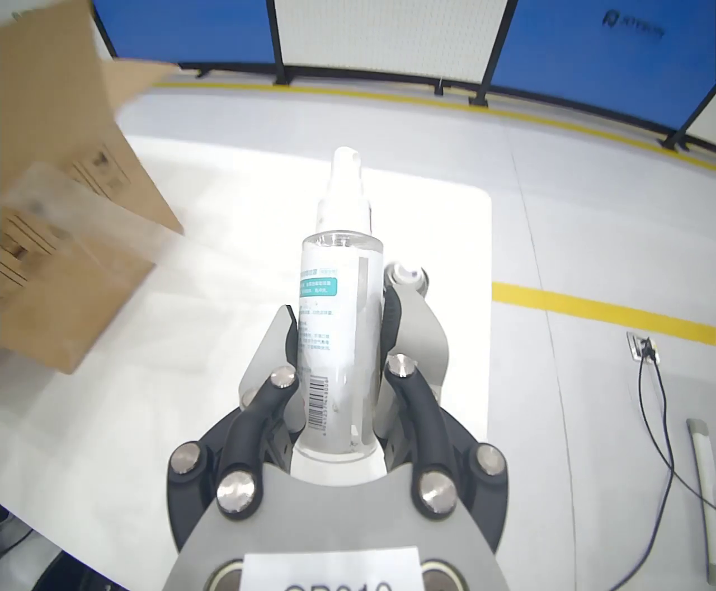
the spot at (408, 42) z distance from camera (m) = 1.725
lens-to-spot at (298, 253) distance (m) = 0.368
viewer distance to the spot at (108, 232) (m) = 0.269
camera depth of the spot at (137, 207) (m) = 0.297
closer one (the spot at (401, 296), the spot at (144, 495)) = spot at (401, 296)
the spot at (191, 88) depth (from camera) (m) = 2.013
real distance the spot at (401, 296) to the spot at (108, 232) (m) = 0.320
